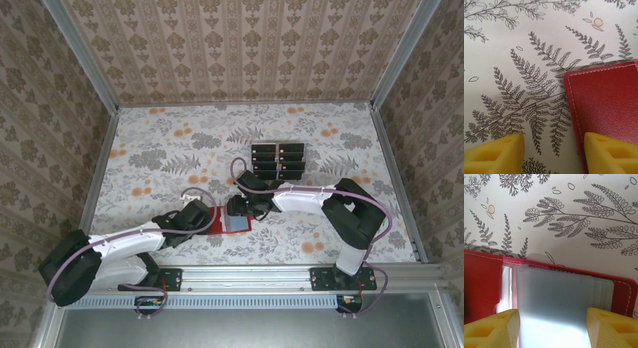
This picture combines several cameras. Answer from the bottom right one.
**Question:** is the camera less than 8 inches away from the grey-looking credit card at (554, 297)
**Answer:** Yes

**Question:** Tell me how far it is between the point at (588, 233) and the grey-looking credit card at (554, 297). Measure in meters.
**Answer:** About 0.049 meters

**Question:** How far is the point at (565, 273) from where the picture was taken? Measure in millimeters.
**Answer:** About 97 millimeters

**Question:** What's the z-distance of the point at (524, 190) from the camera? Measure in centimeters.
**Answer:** About 10.4 centimeters

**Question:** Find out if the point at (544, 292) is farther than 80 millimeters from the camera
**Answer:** Yes

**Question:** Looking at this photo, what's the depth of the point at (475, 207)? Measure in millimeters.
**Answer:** About 130 millimeters

